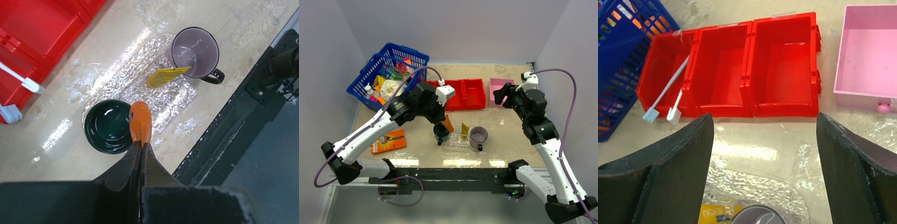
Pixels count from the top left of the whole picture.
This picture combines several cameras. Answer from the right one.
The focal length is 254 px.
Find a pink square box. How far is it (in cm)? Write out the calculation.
Pixel: (892, 52)
Opposite edges: (888, 5), (891, 112)
Apparent size = √((891 − 888)² + (112 − 5)²) = 107 px
Actual size ≈ 18.2 cm
Depth = focal length × actual size / apparent size = 254 × 18.2 / 107 = 43.2 cm
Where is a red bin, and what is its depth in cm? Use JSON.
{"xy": [783, 104], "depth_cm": 43.4}
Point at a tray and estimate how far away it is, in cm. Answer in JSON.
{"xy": [767, 190], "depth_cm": 42.9}
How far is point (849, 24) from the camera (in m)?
0.479
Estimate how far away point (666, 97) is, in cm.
56.5
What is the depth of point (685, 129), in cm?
11.4
